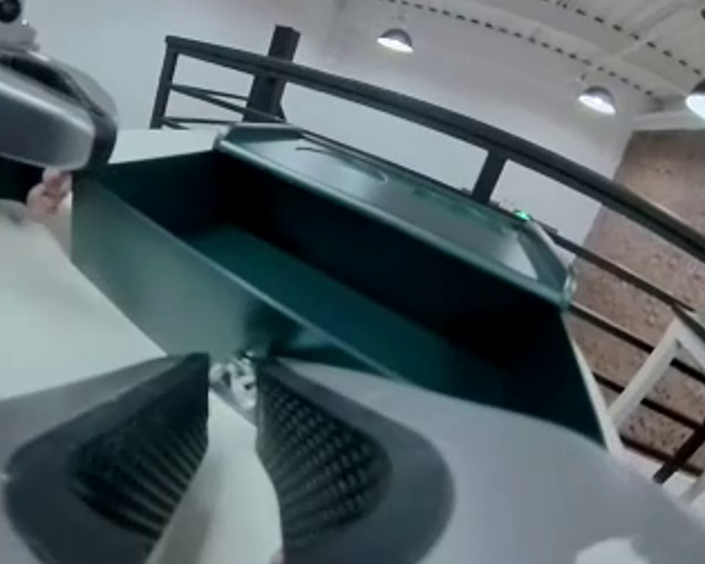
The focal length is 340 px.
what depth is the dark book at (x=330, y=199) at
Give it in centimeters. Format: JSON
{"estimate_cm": null}
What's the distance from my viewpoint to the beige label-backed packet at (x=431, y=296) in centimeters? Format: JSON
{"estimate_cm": null}
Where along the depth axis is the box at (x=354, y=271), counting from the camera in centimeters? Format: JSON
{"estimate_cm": 24.8}
